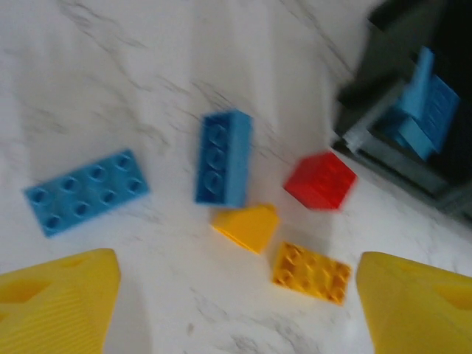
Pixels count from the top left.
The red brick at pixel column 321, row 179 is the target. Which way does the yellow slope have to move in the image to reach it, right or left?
right

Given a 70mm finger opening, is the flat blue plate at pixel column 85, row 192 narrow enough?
yes

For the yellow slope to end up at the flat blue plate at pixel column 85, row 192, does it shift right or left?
left

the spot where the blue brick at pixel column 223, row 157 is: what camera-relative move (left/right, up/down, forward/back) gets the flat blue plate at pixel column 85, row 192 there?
right: 80mm, up: 22mm, forward: 23mm

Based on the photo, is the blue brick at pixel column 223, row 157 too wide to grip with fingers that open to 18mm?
yes

